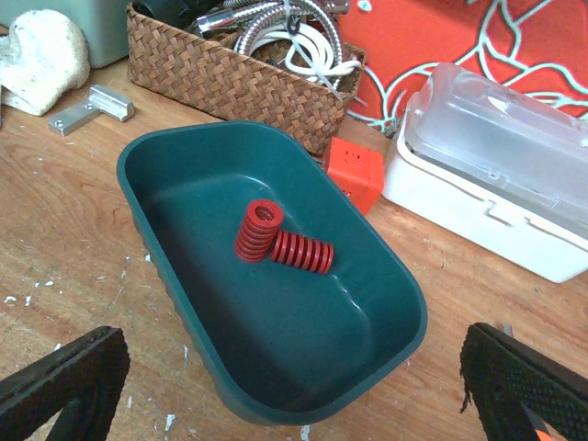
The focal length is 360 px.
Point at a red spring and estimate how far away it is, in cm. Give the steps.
Position in the image: (264, 215)
Endpoints: (242, 223), (273, 237)
Span in pixels = √((273 - 242)² + (237 - 223)²) = 34 px
Physical span ≈ 2.7 cm
Distance = focal length · physical span / span in pixels = 360 · 2.7 / 34 = 28.6 cm
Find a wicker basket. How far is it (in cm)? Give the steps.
Position in the image: (193, 69)
Endpoints: (129, 63), (350, 102)
Span in pixels = √((350 - 129)² + (102 - 63)²) = 224 px
Physical span ≈ 25.6 cm
Distance = focal length · physical span / span in pixels = 360 · 25.6 / 224 = 41.1 cm
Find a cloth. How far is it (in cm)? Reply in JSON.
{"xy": [43, 50], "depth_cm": 35.3}
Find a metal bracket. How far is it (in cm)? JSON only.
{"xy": [103, 100], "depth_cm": 37.3}
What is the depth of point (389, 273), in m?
0.284
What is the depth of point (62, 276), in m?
0.258
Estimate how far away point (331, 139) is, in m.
0.380
